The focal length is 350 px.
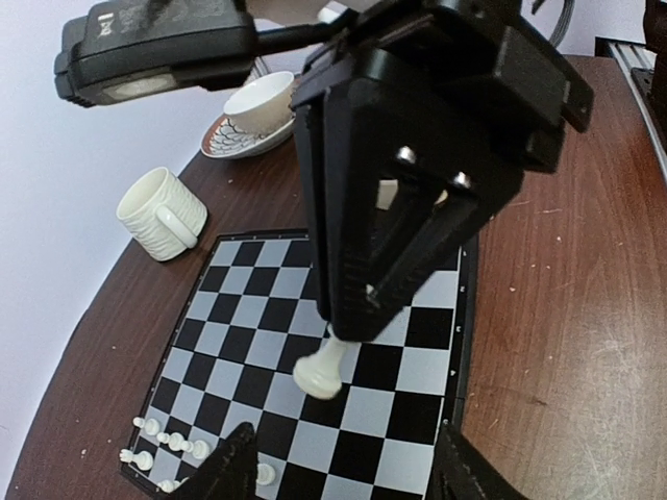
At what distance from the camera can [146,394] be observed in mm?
308

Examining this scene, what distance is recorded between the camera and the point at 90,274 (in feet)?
1.543

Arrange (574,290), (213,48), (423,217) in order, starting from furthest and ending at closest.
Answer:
(574,290) → (423,217) → (213,48)

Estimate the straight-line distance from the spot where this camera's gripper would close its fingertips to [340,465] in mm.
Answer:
133

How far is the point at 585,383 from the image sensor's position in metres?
0.186

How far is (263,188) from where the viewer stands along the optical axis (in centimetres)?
43.8

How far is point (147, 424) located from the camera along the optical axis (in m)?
0.256

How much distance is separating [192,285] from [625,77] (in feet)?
2.114

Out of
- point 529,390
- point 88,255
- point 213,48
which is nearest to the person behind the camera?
point 213,48

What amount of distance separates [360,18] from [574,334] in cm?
23.5

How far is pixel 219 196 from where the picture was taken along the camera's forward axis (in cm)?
47.0

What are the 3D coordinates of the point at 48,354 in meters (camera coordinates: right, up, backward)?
(-0.467, -0.150, -0.406)

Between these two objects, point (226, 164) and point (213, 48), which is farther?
point (226, 164)

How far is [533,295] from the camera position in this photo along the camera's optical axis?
0.776ft

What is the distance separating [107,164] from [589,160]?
66.9 cm

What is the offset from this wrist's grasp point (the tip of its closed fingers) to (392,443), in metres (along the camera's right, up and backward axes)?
(0.030, -0.062, -0.105)

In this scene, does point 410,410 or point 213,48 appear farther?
point 410,410

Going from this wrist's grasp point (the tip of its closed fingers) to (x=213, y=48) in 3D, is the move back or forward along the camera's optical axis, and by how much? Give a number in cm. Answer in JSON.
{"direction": "back", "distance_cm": 2.4}

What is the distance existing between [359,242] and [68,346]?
54.5 cm

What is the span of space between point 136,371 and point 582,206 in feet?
1.578

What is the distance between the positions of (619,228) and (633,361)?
0.118 metres

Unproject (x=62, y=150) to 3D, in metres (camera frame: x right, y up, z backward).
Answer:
(-0.433, 0.169, -0.403)

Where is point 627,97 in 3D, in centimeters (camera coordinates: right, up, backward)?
(36.9, 21.1, -31.6)

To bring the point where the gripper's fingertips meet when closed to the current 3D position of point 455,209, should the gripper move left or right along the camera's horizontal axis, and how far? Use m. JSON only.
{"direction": "right", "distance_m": 0.035}

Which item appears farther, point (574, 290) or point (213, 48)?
point (574, 290)

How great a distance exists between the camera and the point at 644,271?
20.6 centimetres

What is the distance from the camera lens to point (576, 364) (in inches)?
7.69
